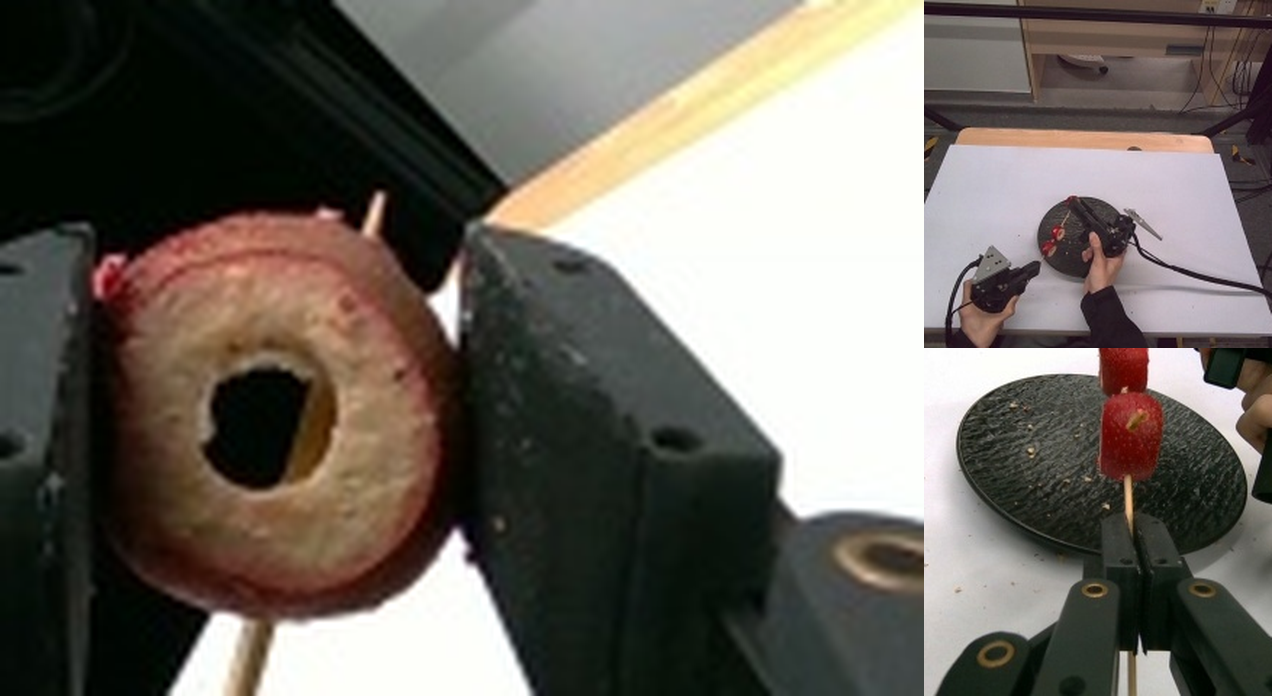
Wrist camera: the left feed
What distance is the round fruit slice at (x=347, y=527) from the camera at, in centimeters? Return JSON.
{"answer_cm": 9.0}

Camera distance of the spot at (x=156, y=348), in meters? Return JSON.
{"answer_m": 0.090}

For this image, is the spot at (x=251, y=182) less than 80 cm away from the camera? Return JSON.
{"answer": false}

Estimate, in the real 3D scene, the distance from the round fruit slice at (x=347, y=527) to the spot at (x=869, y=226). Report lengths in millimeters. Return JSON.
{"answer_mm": 276}

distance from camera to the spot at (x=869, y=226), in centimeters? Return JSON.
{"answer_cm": 34.4}

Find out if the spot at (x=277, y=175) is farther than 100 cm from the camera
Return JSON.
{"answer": true}

